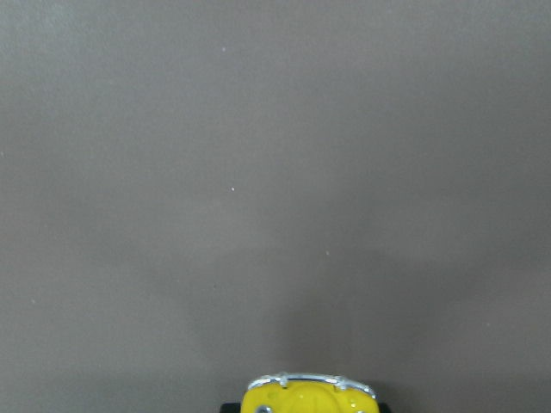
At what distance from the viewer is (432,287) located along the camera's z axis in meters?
0.173

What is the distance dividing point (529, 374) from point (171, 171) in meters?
0.180

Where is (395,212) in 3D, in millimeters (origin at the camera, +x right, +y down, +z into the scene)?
(52, 2, 172)

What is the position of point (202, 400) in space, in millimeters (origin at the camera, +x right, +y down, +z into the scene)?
(-32, 85, 177)

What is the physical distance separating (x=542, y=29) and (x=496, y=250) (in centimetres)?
9.6

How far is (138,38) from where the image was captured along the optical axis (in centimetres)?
17.2

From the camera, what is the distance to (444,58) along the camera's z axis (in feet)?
0.557

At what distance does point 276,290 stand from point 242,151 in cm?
6.2

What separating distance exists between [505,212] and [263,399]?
12.6cm

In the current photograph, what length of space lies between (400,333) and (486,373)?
0.042 metres

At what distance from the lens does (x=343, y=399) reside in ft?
0.457

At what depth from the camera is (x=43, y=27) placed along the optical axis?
172mm

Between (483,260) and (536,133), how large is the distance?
59 millimetres

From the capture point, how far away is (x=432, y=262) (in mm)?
173

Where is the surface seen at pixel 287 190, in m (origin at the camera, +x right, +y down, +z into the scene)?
(0.005, -0.008, 0.173)

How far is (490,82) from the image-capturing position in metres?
0.170

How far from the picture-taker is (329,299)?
174mm

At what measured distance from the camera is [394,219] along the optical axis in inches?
6.79
